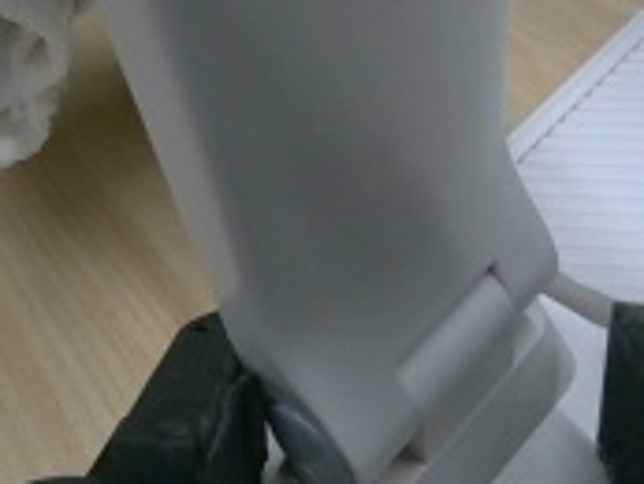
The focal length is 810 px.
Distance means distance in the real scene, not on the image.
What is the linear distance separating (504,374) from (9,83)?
10.1 centimetres

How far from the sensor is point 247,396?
84 millimetres

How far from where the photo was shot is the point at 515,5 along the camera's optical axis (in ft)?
0.687

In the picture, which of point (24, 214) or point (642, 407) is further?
point (24, 214)

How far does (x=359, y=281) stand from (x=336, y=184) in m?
0.011

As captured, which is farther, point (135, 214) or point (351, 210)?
point (135, 214)

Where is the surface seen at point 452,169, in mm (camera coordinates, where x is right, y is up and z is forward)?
(14, 7, 85)

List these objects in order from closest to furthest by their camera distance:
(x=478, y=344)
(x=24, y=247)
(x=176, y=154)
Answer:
(x=176, y=154), (x=478, y=344), (x=24, y=247)

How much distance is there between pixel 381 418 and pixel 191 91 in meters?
0.041

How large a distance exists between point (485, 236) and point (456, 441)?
2.5cm

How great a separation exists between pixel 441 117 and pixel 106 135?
0.427 ft

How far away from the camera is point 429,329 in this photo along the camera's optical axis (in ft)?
0.296

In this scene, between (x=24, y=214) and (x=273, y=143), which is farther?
(x=24, y=214)

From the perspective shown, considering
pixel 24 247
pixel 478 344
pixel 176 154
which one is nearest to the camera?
pixel 176 154

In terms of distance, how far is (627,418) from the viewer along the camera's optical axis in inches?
3.52

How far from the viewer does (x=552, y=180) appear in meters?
0.162

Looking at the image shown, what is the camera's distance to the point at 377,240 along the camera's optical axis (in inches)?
3.22

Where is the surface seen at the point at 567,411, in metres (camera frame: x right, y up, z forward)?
(0.036, -0.025, 0.115)

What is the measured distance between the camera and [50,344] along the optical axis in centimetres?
15.3

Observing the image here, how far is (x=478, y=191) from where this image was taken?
0.292 ft

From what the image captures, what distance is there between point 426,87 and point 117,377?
0.090 metres

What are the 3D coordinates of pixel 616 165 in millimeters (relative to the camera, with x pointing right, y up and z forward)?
(60, 15, 162)

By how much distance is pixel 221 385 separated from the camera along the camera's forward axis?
80mm
